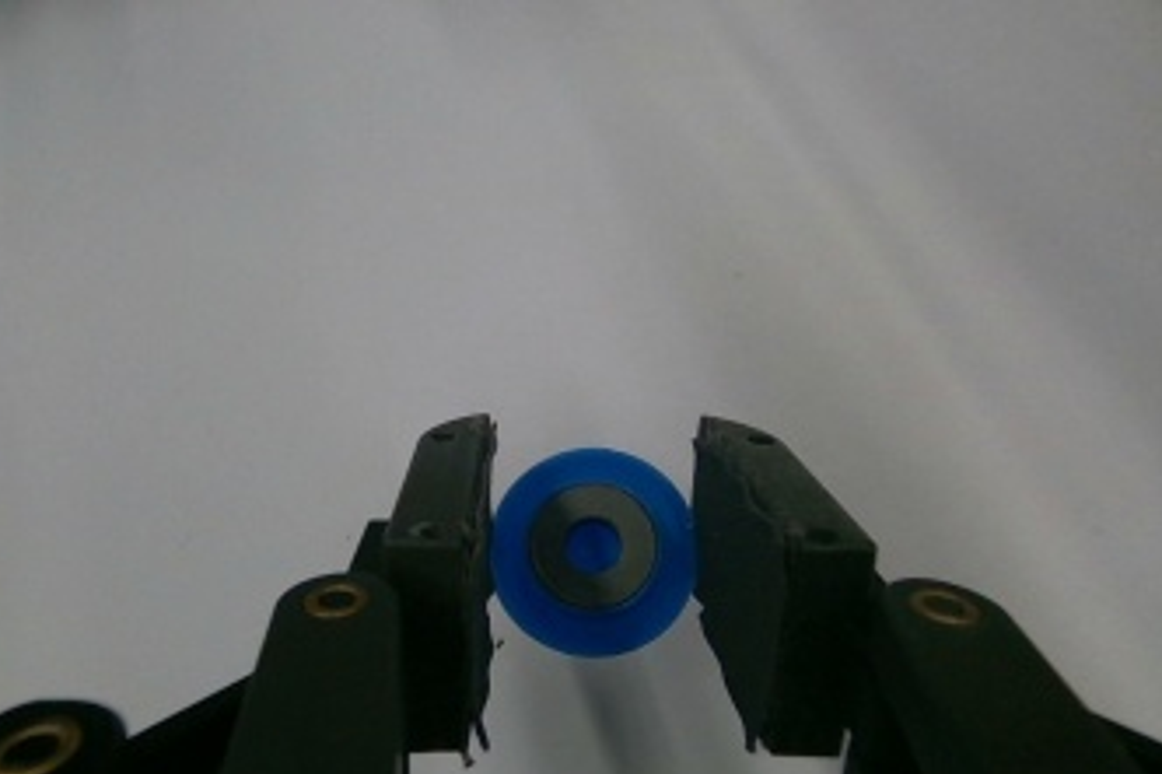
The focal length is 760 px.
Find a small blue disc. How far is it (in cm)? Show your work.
Pixel: (593, 527)
Edge pixels: (593, 450), (593, 656)
Size in the image = 656 - 450 = 206 px
Actual size: about 2.4 cm
Depth = focal length * actual size / size in the image = 760 * 2.4 / 206 = 8.9 cm
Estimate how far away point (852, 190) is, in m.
0.174
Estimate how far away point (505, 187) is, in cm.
18.4
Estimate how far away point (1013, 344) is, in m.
0.153
